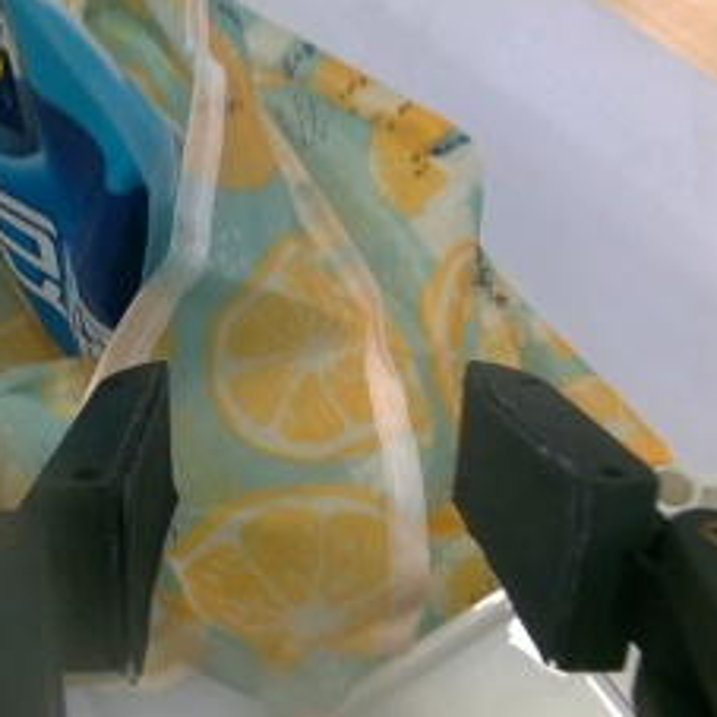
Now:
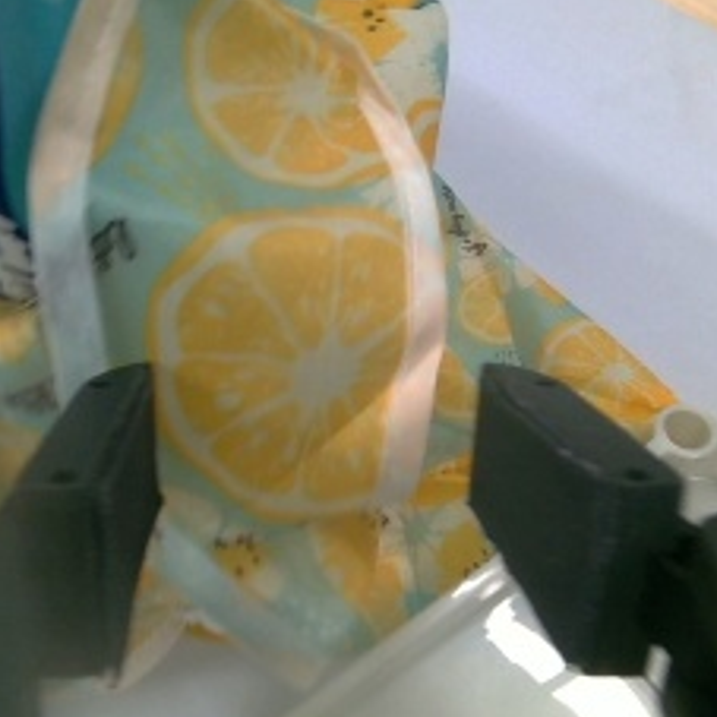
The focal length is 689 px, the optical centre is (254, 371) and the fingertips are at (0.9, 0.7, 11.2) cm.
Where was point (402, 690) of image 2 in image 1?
[408, 698]
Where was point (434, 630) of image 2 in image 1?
[439, 648]
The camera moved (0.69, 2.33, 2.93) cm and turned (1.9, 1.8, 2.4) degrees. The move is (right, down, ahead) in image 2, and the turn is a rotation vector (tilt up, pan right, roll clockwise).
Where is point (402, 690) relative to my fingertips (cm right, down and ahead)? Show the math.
Same point in image 1: (408, 698)
Lens distortion: small
Without the rotation = (408, 698) rotated by (-1.9, -1.8, -2.4) degrees = (402, 718)
Disparity in y = 718 − 690 = 28 px
Pixels from centre = 718 − 371 = 347 px
Depth = (focal length × move down − pixels from centre × move ahead) / disparity = (689 × 2.33 − 347 × 2.93) / 28 = (1605.37 − 1016.71) / 28 = 588.66 / 28 = 21.0 cm
Right of the camera = (x − centre x) × depth / focal length = (402 − 254) × 21.0 / 689 = 4.5 cm
Down from the camera = (y − centre y) × depth / focal length = (690 − 371) × 21.0 / 689 = 9.7 cm
Offset = (right, down, depth) − fingertips = (4.5, 9.7, 21.0) − (0.9, 0.7, 11.2) = (3.6, 9.0, 9.8) cm
Between the fingers? no
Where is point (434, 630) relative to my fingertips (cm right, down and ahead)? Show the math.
Same point in image 1: (439, 648)
Lens distortion: small
Without the rotation = (439, 648) rotated by (-1.9, -1.8, -2.4) degrees = (430, 665)
Disparity in y = 665 − 630 = 35 px
Pixels from centre = 665 − 371 = 294 px
Depth = (focal length × move down − pixels from centre × move ahead) / disparity = (689 × 2.33 − 294 × 2.93) / 35 = (1605.37 − 861.42) / 35 = 743.95 / 35 = 21.3 cm
Right of the camera = (x − centre x) × depth / focal length = (434 − 254) × 21.3 / 689 = 5.6 cm
Down from the camera = (y − centre y) × depth / focal length = (630 − 371) × 21.3 / 689 = 8.0 cm
Offset = (right, down, depth) − fingertips = (5.6, 8.0, 21.3) − (0.9, 0.7, 11.2) = (4.7, 7.3, 10.1) cm
Between the fingers? no
